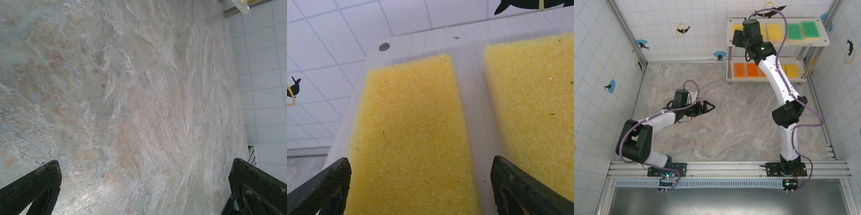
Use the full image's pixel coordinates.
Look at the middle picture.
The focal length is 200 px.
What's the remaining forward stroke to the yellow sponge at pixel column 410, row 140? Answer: 2.1 centimeters ahead.
